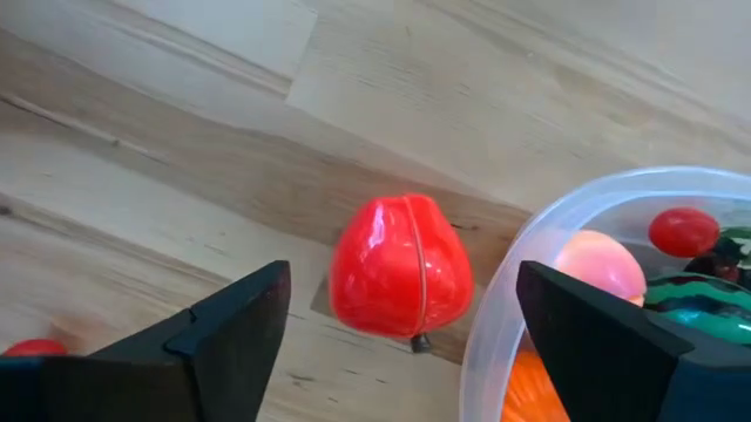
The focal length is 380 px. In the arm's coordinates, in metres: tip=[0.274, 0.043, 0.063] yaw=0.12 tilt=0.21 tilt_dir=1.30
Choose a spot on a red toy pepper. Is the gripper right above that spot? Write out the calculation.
Red toy pepper: at (400, 264)
Spot straight below the gripper: (397, 250)
Error right in the picture ≈ 0.001 m
Error up in the picture ≈ -0.005 m
Picture right, in the arm's axes = (cos(yaw), sin(yaw)) = (cos(0.12), sin(0.12)) = (0.993, 0.120)
Picture up, in the arm's axes = (-sin(yaw), cos(yaw)) = (-0.120, 0.993)
Move = error right × picture right + error up × picture up = 0.001 × (0.993, 0.120) + (-0.005) × (-0.120, 0.993) = (0.002, -0.005) m
New position = tip + move = (0.274, 0.043) + (0.002, -0.005) = (0.276, 0.038) m
Distance to move = √(0.002² + (-0.005)²) = 0.005 m
Lined up (within 0.02 m)? 0.005 < 0.02, so yes
